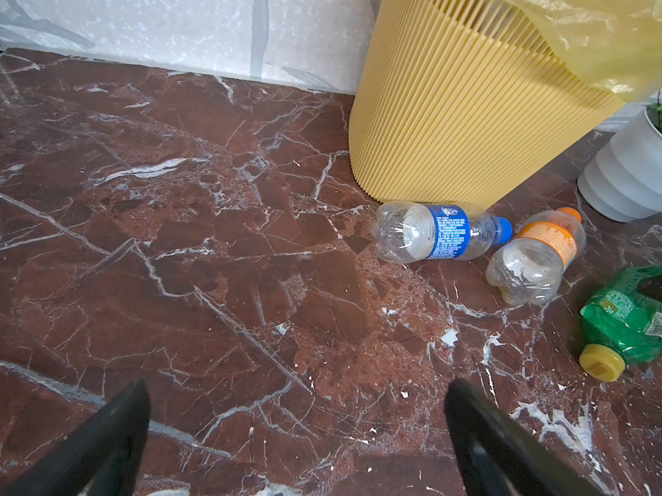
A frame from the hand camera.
What forward advance puts the fingertips level with the green bottle at (627, 324)?
Answer: 0.167 metres.
Tell me the sideways distance I'd have to cover to line up with the green bottle at (627, 324).
Answer: Right: 0.340 metres.
